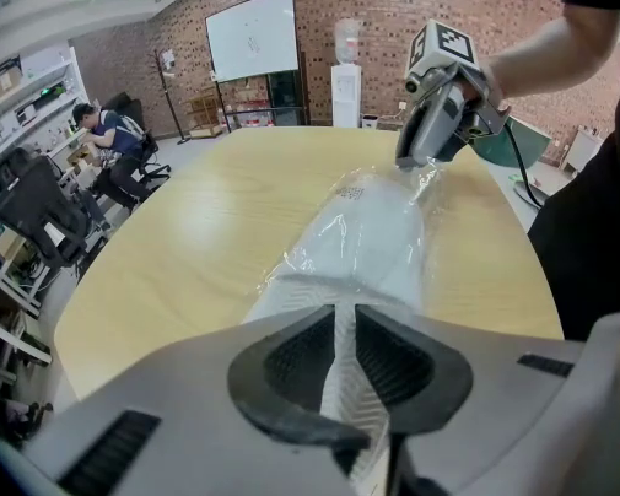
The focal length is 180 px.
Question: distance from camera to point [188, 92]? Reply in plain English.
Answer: The camera is 2.28 m from point [188, 92].

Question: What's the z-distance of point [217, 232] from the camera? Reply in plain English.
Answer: 0.22 m from the camera.

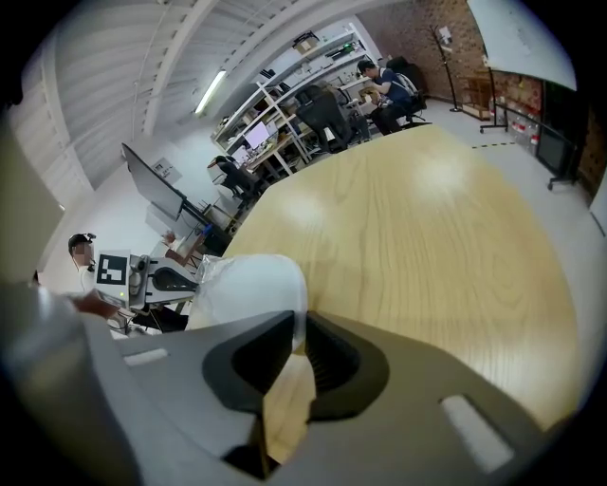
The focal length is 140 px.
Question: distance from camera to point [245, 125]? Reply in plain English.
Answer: The camera is 3.14 m from point [245, 125].

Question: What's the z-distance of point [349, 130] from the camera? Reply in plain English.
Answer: 1.40 m from the camera.

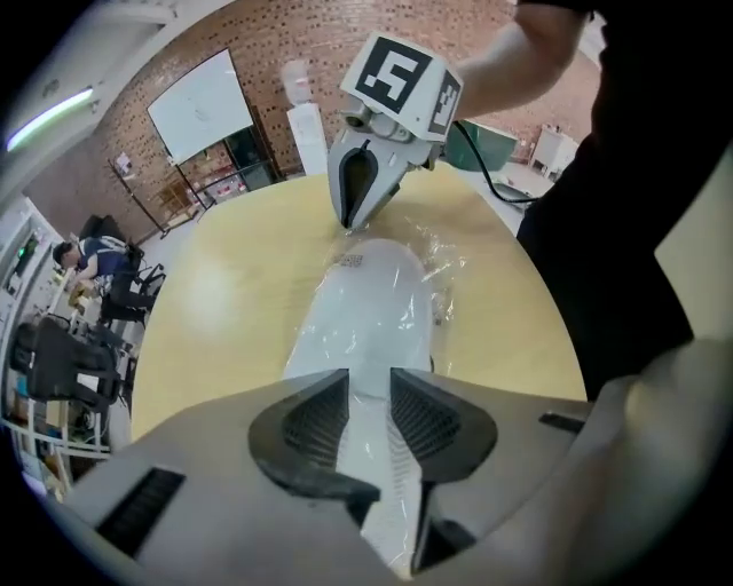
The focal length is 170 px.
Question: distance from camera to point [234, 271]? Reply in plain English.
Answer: The camera is 0.21 m from point [234, 271].

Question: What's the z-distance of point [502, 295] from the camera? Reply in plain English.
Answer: 0.15 m from the camera.

